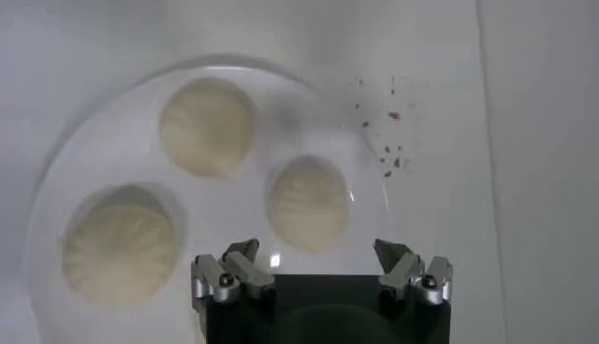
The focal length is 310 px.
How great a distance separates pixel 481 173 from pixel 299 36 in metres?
0.271

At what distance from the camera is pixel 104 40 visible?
263mm

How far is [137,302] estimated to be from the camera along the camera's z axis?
10.41 inches

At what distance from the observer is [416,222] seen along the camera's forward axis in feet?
1.148

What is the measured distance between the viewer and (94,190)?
0.248m

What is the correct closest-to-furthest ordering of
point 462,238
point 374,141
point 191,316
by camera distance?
point 191,316, point 374,141, point 462,238

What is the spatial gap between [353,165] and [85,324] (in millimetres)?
269

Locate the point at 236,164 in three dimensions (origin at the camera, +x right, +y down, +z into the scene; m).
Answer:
(-0.062, -0.008, 0.288)

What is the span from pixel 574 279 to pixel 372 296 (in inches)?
14.56

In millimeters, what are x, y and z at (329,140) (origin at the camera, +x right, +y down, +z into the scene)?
(27, -32, 302)

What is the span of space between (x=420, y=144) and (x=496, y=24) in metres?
0.189

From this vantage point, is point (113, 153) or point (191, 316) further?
point (191, 316)

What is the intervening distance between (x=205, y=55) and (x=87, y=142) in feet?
0.411

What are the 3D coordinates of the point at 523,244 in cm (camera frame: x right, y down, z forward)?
(28.4, 9.1, 39.0)

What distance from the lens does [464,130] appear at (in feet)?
1.207

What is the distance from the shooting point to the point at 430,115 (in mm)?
355

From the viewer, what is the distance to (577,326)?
0.369 metres

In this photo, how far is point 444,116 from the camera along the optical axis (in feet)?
1.181

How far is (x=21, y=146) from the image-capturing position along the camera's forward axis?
24.5 cm

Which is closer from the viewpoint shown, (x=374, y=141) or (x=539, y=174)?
(x=374, y=141)

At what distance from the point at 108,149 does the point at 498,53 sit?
445 millimetres

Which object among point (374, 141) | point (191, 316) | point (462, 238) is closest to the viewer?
point (191, 316)
